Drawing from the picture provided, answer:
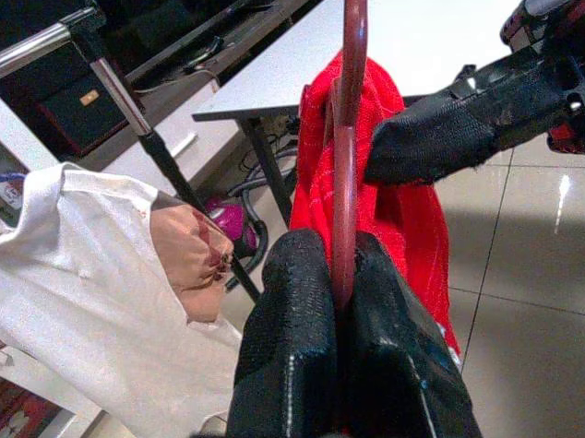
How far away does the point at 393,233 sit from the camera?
0.461 feet

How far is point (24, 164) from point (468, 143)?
94.9 centimetres

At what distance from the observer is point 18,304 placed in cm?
43.5

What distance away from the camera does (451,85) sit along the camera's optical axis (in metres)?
0.13

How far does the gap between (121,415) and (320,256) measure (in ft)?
2.13

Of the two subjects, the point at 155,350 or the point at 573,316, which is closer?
the point at 155,350

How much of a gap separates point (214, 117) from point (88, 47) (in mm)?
217

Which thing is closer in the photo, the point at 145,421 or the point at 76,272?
the point at 76,272

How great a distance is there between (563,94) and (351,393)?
12.2 cm

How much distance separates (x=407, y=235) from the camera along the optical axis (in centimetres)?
14.4

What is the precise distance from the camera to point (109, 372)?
1.752 feet

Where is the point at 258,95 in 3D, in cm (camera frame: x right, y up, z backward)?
(-5.5, 20.2, -61.2)

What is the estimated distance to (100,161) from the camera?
957 mm

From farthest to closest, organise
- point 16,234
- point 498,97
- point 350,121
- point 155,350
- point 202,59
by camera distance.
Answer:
1. point 202,59
2. point 155,350
3. point 16,234
4. point 498,97
5. point 350,121

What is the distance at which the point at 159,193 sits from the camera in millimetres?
426

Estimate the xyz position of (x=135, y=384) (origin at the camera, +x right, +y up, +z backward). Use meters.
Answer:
(-0.239, -0.253, -0.566)

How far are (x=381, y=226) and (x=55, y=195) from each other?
1.178 ft

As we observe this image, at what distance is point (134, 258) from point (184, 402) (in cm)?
32.5

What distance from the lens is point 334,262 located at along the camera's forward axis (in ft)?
0.24

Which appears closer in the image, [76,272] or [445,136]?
[445,136]

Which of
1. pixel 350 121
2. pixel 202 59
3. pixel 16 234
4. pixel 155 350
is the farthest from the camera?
pixel 202 59

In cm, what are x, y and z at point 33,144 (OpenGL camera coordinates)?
(-57.2, 16.5, -82.4)

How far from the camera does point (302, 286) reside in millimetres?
65
